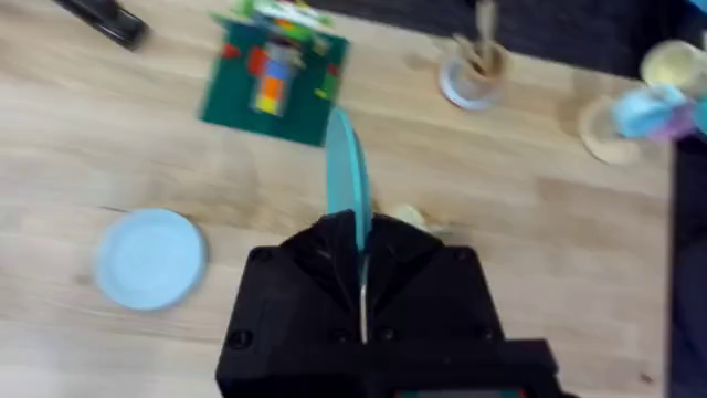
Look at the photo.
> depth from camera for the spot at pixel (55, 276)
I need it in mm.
451 millimetres
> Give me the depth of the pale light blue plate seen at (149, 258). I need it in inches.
18.2 inches
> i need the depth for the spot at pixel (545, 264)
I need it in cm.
54.0 centimetres
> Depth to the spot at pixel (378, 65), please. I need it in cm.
55.6 centimetres
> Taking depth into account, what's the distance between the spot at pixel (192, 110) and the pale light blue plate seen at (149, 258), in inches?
7.4 inches
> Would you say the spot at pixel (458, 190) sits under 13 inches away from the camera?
nope
